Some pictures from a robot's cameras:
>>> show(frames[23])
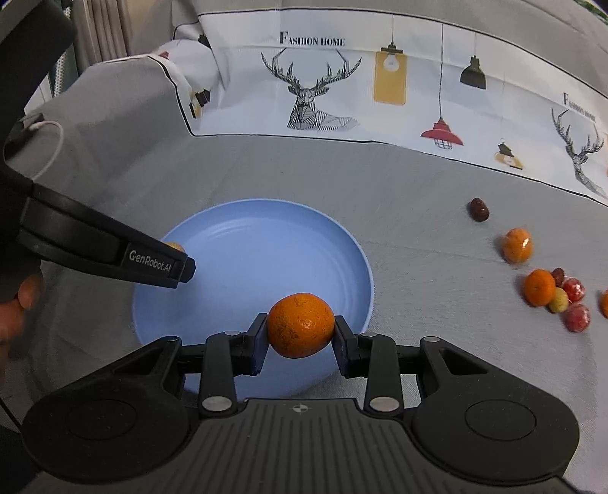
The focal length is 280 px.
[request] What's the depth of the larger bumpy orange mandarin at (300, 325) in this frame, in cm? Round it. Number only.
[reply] 12
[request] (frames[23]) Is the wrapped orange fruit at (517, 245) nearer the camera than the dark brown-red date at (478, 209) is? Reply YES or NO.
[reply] YES
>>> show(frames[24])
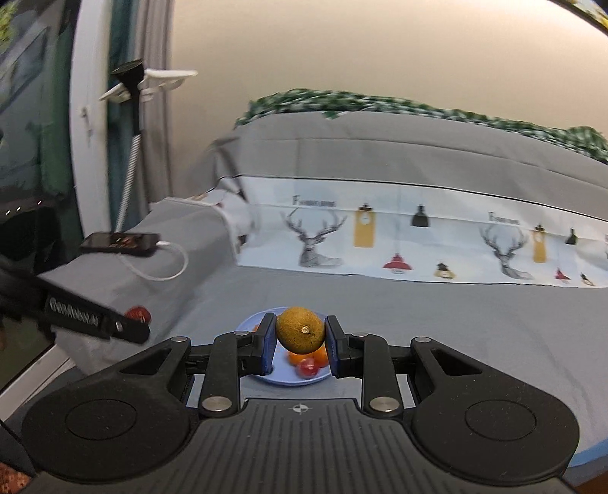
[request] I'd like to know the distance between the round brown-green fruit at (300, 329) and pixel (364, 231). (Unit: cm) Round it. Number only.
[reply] 72
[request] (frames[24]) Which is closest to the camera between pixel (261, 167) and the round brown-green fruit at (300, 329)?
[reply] round brown-green fruit at (300, 329)
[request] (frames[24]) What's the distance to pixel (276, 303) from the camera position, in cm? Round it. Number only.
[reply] 61
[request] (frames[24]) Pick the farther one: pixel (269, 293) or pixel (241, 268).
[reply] pixel (241, 268)
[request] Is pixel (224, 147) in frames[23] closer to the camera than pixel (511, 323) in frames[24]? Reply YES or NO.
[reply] YES
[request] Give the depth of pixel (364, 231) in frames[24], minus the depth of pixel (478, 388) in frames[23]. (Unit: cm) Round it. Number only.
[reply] 75
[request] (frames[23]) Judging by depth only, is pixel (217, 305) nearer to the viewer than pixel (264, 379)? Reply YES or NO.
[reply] NO
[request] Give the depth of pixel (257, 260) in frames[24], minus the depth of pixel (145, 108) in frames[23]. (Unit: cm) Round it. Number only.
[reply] 47
